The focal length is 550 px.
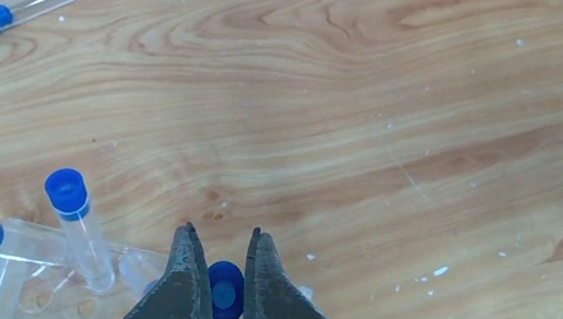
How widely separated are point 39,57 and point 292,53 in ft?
0.452

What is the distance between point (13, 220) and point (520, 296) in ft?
0.856

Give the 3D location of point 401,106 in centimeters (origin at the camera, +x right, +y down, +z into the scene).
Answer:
(6.8, -3.0, 32.0)

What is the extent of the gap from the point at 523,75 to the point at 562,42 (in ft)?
0.136

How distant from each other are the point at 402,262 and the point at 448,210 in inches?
1.61

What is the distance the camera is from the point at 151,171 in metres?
0.274

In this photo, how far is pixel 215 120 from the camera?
291 mm

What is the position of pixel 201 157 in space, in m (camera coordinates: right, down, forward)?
(-0.042, -0.001, 0.282)

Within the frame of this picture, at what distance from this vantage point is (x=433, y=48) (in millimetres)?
338

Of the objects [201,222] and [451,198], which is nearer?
[201,222]

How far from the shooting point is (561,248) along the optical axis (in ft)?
1.024

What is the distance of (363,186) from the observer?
0.975ft

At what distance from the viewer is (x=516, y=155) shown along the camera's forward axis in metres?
0.326

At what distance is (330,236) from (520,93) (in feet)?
0.503

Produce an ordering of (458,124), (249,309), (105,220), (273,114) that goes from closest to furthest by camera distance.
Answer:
(249,309), (105,220), (273,114), (458,124)

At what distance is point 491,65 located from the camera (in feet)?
1.127

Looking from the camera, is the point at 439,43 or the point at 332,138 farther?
the point at 439,43

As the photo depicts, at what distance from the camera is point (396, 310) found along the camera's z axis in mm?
278

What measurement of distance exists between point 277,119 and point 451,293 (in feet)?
0.421

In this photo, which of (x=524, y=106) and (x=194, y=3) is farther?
(x=524, y=106)

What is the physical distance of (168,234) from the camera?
26.5 centimetres

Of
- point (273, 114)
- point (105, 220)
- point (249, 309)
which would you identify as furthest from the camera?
point (273, 114)

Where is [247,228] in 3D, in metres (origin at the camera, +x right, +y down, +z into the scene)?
(-0.018, 0.035, 0.275)
